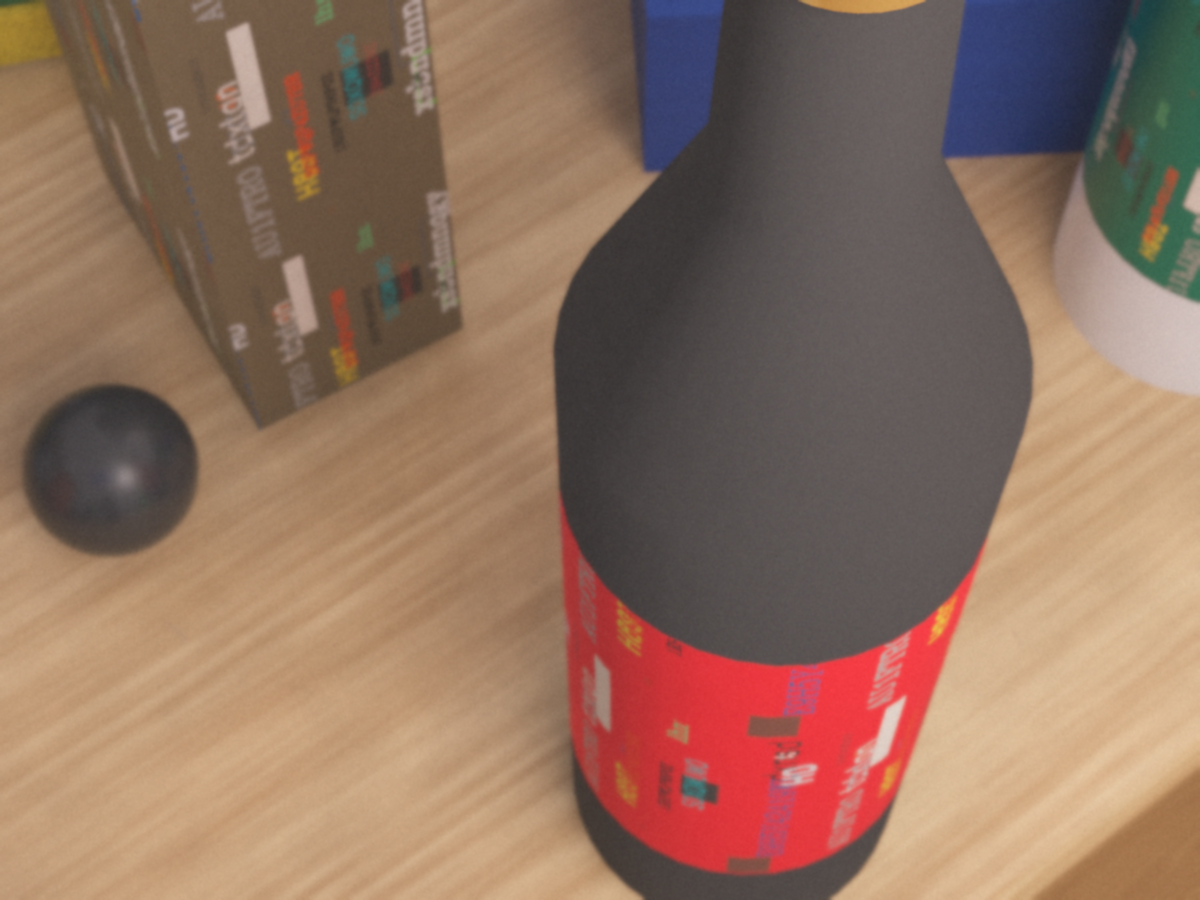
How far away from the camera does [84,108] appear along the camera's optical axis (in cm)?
54.6

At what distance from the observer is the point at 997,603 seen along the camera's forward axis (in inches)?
20.23

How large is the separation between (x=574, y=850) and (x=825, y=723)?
0.432ft

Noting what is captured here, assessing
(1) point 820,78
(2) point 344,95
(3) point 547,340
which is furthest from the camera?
(3) point 547,340

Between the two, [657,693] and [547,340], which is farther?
[547,340]

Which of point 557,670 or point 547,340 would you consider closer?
point 557,670

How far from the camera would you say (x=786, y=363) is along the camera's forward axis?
11.40 inches

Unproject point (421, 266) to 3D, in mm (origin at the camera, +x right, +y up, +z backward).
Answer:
(-44, 46, -518)

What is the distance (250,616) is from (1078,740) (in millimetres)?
202

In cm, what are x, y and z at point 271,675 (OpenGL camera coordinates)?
(-7.9, -5.5, -50.5)

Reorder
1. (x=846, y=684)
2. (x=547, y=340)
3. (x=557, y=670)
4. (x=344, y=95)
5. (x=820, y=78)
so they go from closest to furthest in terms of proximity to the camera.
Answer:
(x=820, y=78) → (x=846, y=684) → (x=344, y=95) → (x=557, y=670) → (x=547, y=340)

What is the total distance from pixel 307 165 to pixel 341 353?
0.078 m

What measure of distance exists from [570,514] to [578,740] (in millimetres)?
104

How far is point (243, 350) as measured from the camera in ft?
1.657

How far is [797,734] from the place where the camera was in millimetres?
371

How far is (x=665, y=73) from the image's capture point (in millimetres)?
541

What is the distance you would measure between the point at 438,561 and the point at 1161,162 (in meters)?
0.198

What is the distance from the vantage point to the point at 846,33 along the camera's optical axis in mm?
242

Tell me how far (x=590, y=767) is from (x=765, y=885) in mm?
47

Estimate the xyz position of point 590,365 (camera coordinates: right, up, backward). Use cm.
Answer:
(-0.1, 1.3, -31.7)

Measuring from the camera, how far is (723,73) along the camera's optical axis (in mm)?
264

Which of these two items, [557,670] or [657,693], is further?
[557,670]

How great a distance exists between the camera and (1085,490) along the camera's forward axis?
0.529m
